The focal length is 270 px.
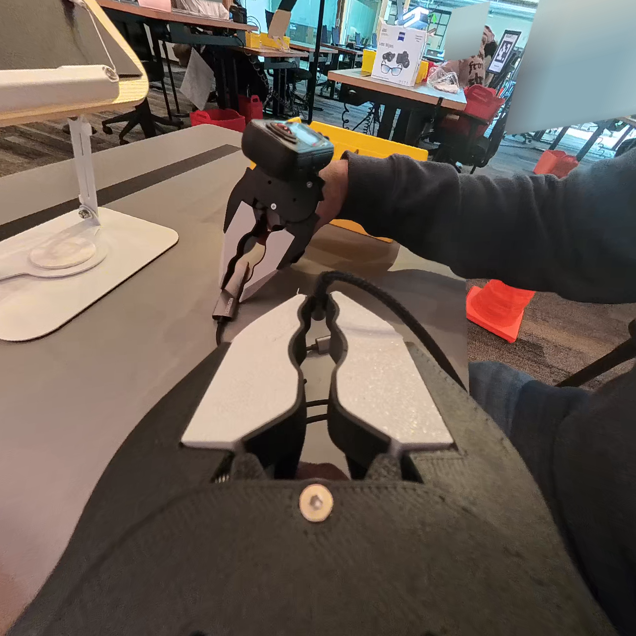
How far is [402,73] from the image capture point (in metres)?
1.500

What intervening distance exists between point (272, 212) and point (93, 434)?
0.255 meters

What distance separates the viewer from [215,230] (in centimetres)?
41.7

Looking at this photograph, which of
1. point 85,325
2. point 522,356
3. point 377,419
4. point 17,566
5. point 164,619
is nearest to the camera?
point 164,619

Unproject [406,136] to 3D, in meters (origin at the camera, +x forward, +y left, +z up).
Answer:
(2.095, -0.698, 1.424)

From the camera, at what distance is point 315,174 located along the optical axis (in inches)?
10.42

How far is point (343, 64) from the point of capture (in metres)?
4.998

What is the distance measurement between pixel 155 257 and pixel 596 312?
2353 millimetres

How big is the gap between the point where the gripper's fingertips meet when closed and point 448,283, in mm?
335

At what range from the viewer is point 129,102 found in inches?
11.52

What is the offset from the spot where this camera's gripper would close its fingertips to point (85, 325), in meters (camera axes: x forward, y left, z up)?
(0.128, 0.236, -0.018)

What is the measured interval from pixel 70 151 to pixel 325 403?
3.038 metres

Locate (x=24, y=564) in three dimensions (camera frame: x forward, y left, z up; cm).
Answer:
(15.6, 17.2, -14.5)

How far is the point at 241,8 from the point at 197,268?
303.1cm

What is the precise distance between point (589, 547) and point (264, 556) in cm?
27.2

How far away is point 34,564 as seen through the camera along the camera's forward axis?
157mm

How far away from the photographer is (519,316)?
1442 mm

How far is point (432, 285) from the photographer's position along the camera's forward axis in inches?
15.81

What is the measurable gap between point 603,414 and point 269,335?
315 mm

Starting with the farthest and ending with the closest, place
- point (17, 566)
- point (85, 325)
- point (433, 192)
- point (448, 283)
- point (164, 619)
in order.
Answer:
point (448, 283) → point (433, 192) → point (85, 325) → point (17, 566) → point (164, 619)

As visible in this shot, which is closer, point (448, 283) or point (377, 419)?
point (377, 419)

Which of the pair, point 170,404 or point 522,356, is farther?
point 522,356

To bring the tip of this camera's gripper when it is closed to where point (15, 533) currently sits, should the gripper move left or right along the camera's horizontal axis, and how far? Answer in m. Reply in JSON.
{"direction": "left", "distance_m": 0.187}

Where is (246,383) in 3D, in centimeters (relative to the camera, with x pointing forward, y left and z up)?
(7.8, 2.1, -1.9)

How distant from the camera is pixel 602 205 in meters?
0.268

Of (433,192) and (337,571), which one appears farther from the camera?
(433,192)

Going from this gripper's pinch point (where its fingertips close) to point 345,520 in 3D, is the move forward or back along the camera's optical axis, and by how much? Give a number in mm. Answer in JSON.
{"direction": "back", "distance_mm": 96}
